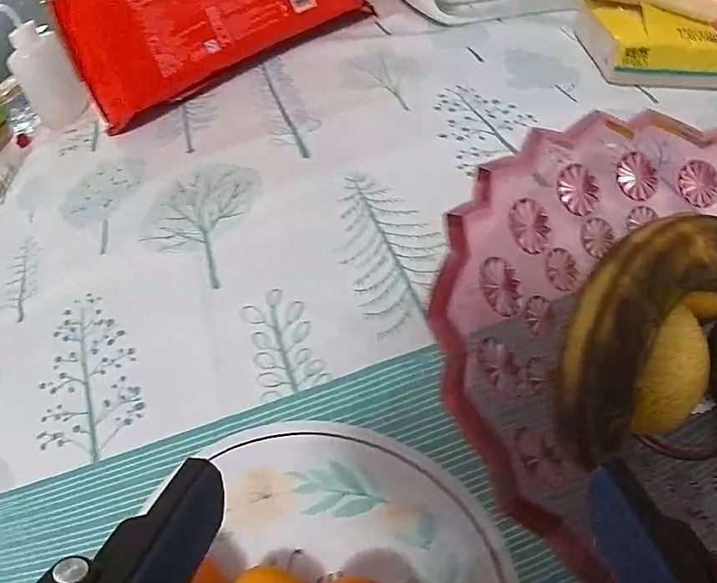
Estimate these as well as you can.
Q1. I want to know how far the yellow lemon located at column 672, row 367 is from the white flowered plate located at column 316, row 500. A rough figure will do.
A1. Looks like 17 centimetres.

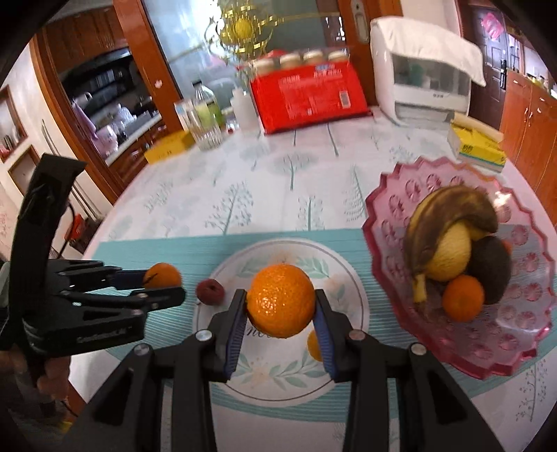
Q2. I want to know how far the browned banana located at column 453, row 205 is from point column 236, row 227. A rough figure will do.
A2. Looks like 28 centimetres.

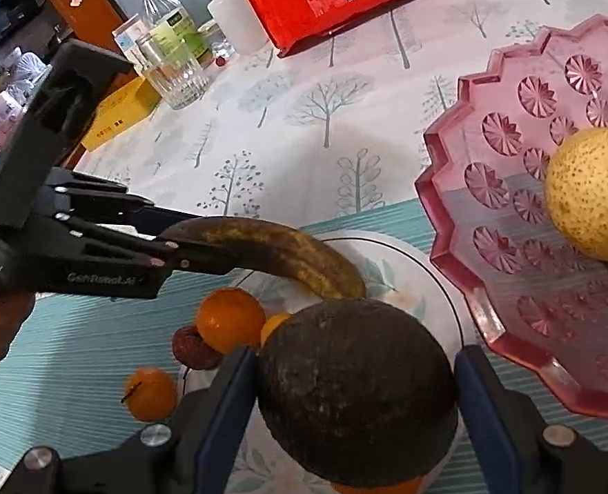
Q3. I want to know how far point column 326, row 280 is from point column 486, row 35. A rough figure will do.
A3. Looks like 32 centimetres.

